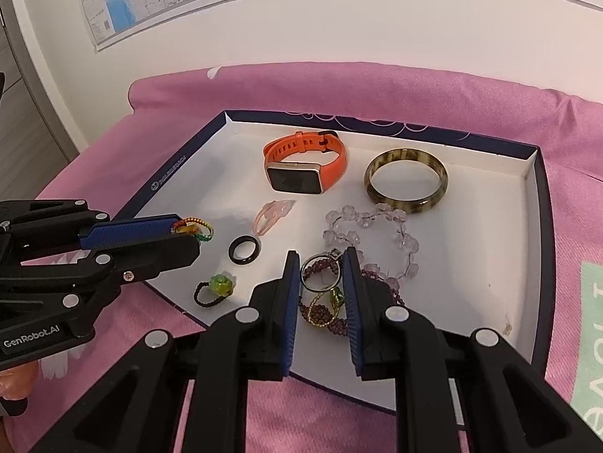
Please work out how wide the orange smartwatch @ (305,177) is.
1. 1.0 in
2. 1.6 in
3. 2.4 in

3. 2.4 in

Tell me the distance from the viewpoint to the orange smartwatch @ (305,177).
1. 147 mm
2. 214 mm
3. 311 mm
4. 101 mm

2. 214 mm

